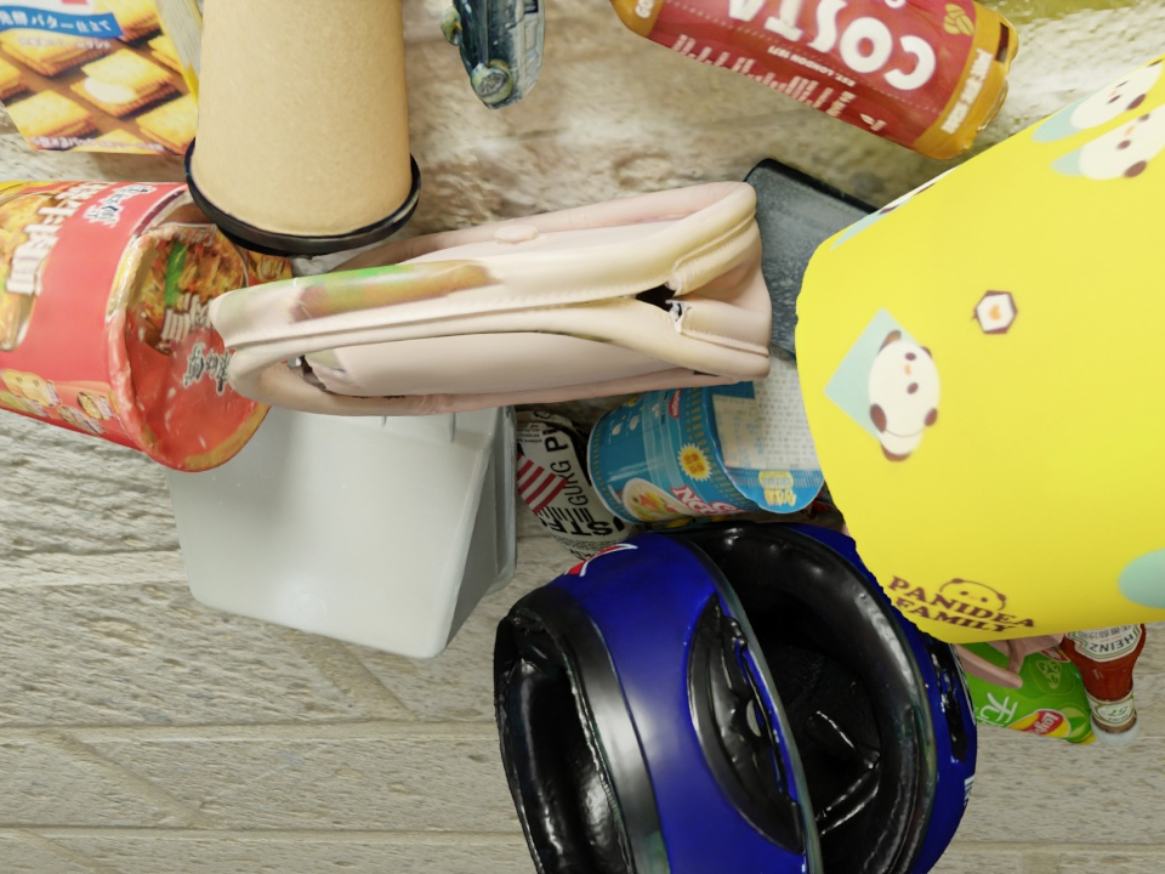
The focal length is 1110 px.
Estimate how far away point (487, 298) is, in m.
0.39
